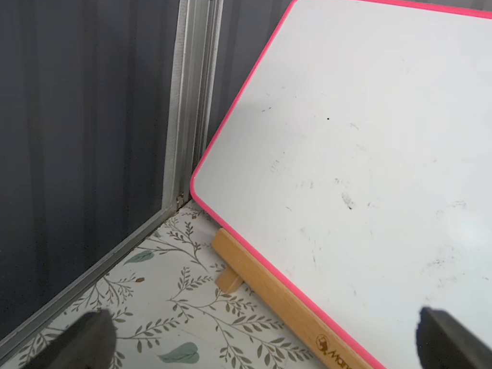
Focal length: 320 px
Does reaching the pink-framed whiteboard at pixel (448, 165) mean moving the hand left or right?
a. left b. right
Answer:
b.
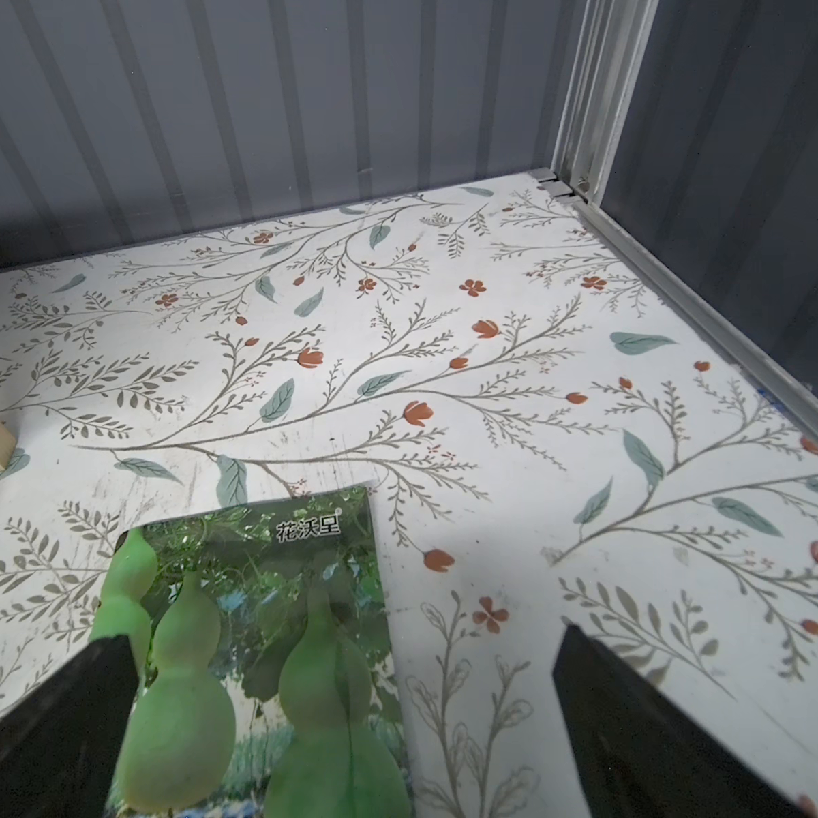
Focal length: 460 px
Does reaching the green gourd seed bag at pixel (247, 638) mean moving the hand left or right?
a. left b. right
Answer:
a.
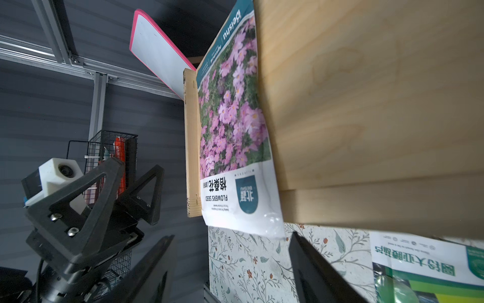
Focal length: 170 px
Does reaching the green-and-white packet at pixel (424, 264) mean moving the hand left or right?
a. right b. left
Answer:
a.
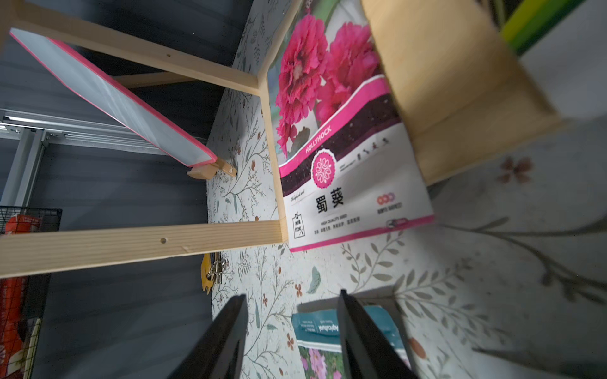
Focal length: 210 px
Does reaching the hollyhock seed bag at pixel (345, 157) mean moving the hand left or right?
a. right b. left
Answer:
a.
